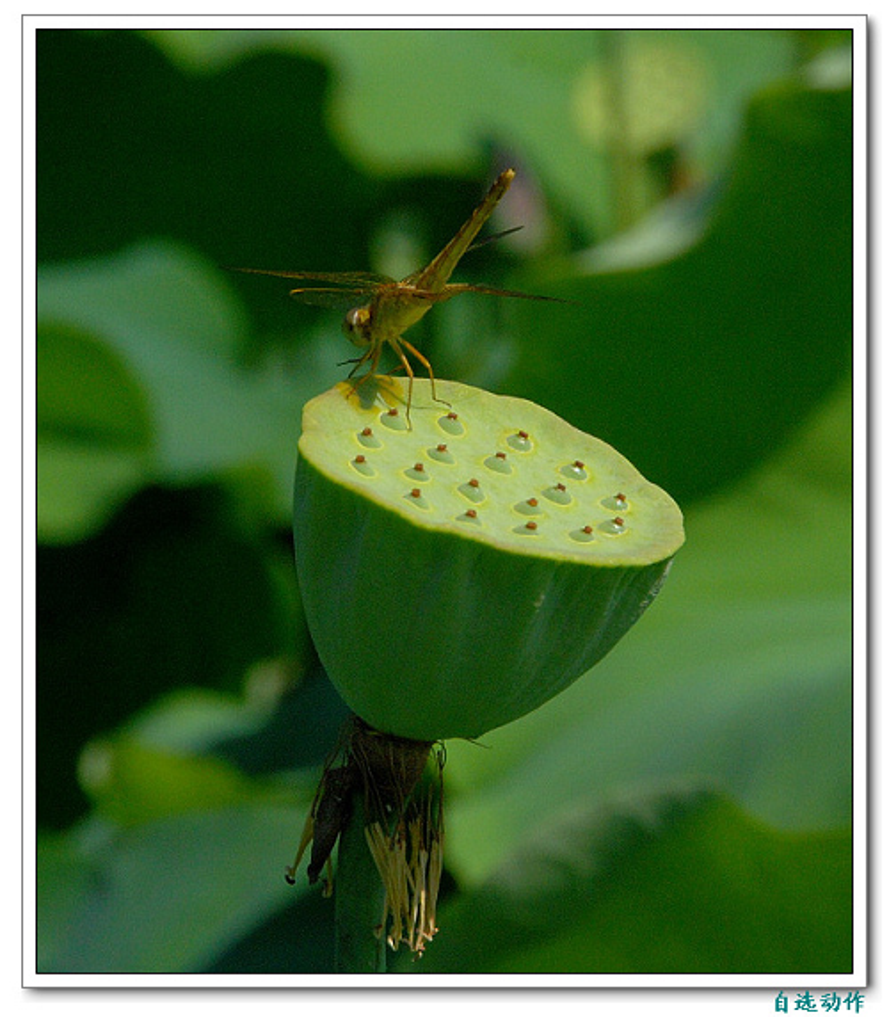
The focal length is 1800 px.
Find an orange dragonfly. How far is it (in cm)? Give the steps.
Pixel: (402, 294)
Edges: (345, 326), (512, 230)
Size in pixels = √((512 - 345)² + (326 - 230)²) = 193 px
Physical size ≈ 4.4 cm
Depth = focal length × physical size / size in pixels = 1800 × 4.4 / 193 = 41.0 cm
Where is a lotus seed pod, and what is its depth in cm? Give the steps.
Pixel: (468, 553)
Edges: (294, 521), (656, 585)
Size in pixels = √((656 - 294)² + (585 - 521)²) = 368 px
Physical size ≈ 7.3 cm
Depth = focal length × physical size / size in pixels = 1800 × 7.3 / 368 = 35.7 cm
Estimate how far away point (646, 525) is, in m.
0.366
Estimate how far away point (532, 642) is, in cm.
35.2
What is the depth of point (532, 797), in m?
0.607
